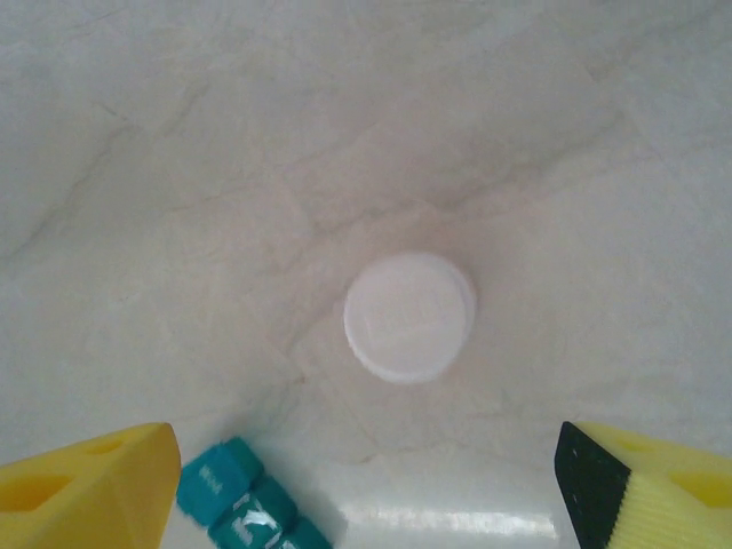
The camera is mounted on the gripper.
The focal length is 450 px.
depth at the spot at pixel x=431, y=451: 22.8 cm
the spot at pixel x=124, y=265 distance from the spot at pixel x=71, y=62: 13.4 cm
spatial distance the spot at pixel x=113, y=368 to the spot at pixel x=383, y=135: 21.7 cm
lens-to-spot at pixel x=71, y=62 distance: 28.1 cm
the spot at pixel x=192, y=244 depth (from camera): 26.1 cm
